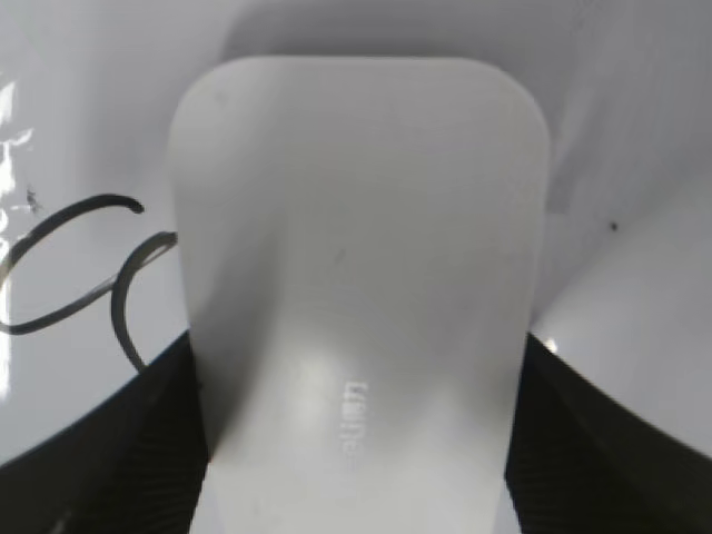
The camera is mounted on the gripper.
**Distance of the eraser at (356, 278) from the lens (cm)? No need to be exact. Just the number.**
10

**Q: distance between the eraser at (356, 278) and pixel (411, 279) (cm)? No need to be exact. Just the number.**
1

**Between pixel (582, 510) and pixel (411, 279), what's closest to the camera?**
pixel (582, 510)

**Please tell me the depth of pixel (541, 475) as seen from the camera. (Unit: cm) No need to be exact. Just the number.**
9

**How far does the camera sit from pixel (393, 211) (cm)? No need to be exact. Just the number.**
9

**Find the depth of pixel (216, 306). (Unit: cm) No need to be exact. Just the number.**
10

